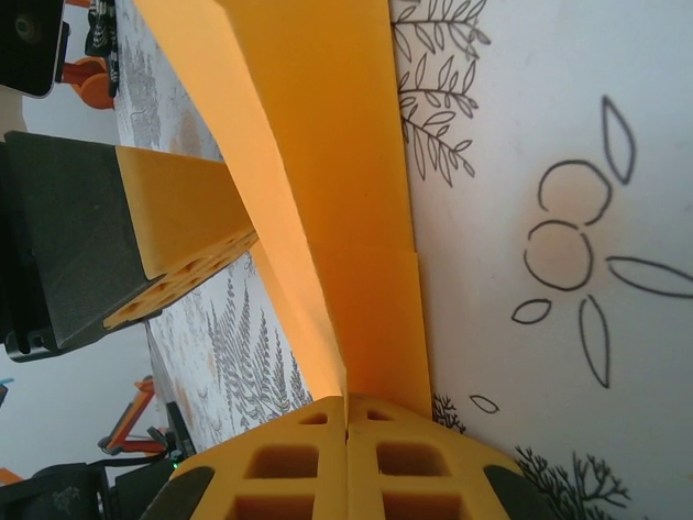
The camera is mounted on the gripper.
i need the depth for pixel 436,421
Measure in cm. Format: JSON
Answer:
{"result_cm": 8.2}
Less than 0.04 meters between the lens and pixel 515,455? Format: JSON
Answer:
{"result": false}
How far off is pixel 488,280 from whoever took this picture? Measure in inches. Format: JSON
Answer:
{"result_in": 2.6}
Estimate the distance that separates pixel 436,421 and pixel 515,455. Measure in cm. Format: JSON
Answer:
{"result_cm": 1.8}
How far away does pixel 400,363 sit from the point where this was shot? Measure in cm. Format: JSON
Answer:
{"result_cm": 8.1}
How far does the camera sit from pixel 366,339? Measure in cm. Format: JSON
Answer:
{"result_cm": 8.1}
